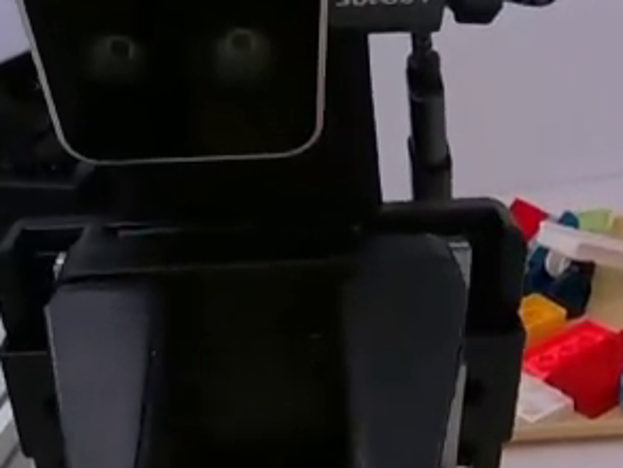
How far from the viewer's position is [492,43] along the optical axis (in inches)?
29.59

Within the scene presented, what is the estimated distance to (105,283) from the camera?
139 millimetres

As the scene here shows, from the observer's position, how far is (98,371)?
125 millimetres

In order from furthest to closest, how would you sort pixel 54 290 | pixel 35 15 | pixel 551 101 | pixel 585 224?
pixel 551 101
pixel 585 224
pixel 54 290
pixel 35 15

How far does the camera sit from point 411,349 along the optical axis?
0.129 metres

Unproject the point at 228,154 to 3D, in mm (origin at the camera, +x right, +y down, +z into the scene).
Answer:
(-13, -12, 125)

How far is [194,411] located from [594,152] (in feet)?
2.290

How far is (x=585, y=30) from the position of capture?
0.738 m

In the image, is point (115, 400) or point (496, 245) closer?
point (115, 400)

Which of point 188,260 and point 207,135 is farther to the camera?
point 188,260

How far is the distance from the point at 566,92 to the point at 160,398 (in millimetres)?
701

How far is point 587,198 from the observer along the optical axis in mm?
762

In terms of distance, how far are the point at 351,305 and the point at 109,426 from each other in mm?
42

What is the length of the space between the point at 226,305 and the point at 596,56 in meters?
0.677

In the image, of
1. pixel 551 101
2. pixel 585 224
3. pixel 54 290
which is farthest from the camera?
pixel 551 101

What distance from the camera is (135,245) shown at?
0.149 meters

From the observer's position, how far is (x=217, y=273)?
0.460 feet

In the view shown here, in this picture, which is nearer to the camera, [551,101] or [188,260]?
[188,260]

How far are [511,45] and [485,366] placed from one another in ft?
2.079

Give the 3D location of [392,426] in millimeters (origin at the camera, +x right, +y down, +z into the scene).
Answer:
(11, 27, 119)

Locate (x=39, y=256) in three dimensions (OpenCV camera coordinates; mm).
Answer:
(-52, 4, 156)

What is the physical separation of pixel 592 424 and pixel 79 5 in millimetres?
431

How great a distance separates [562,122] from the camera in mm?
774
